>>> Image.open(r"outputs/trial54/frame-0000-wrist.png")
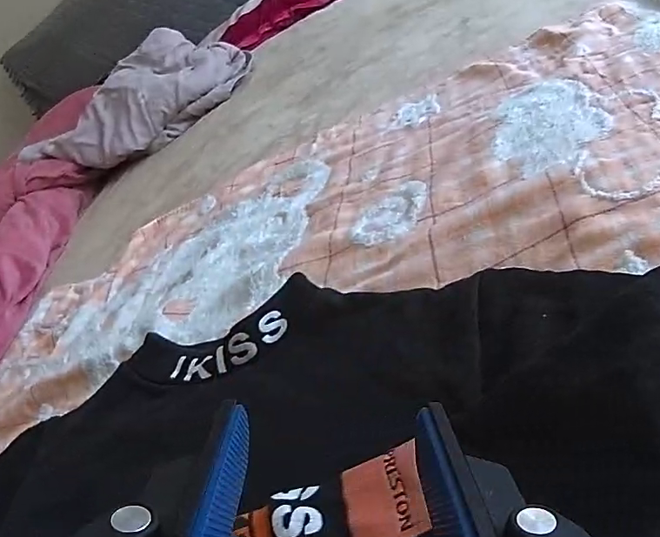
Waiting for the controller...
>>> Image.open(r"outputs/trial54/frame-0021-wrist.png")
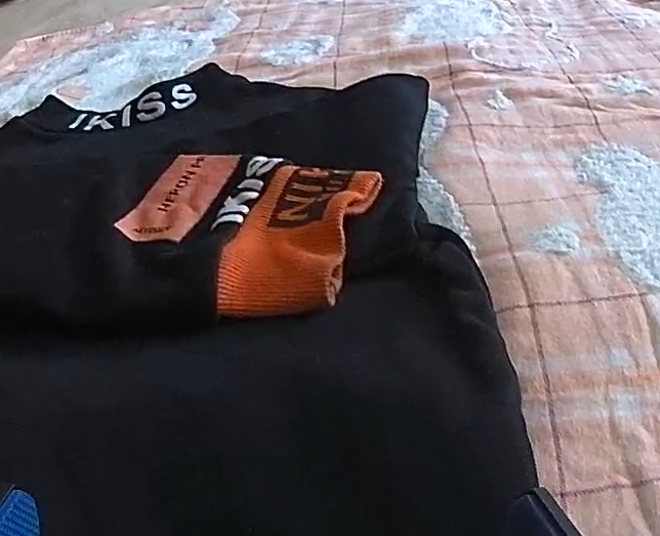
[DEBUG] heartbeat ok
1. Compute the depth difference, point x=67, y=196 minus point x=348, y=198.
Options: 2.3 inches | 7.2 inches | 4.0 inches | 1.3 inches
2.3 inches
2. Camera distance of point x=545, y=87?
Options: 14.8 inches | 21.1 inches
14.8 inches
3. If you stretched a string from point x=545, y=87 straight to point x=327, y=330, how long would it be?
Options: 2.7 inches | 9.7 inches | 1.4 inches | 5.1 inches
9.7 inches
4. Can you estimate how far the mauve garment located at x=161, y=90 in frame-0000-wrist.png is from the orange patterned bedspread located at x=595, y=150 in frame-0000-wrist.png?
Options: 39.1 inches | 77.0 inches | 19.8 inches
39.1 inches
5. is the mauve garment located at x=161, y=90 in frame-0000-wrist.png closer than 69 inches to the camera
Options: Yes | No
Yes
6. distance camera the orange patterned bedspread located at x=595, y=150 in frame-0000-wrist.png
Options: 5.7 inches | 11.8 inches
11.8 inches
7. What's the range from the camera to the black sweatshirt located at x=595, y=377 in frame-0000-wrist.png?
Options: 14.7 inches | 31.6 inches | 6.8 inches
6.8 inches
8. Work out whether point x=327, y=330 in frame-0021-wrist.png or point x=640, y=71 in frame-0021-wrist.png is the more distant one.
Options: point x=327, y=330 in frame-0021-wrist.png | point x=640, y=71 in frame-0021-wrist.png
point x=640, y=71 in frame-0021-wrist.png
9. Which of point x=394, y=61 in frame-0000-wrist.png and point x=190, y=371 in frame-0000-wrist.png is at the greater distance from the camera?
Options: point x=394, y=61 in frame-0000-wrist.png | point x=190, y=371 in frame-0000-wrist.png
point x=394, y=61 in frame-0000-wrist.png
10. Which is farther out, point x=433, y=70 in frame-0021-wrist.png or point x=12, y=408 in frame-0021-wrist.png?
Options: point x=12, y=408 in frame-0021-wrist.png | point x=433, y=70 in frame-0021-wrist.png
point x=433, y=70 in frame-0021-wrist.png
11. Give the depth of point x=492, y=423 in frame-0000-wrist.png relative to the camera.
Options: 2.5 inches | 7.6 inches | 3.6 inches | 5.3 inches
7.6 inches
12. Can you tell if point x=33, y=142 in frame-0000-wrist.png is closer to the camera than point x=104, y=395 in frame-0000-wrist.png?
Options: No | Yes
No
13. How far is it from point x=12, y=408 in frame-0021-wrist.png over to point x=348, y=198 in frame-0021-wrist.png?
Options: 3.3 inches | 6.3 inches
6.3 inches
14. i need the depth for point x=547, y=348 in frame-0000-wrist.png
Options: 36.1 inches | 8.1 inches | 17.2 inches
8.1 inches
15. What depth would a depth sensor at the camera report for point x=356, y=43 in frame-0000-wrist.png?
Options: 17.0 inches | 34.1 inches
34.1 inches
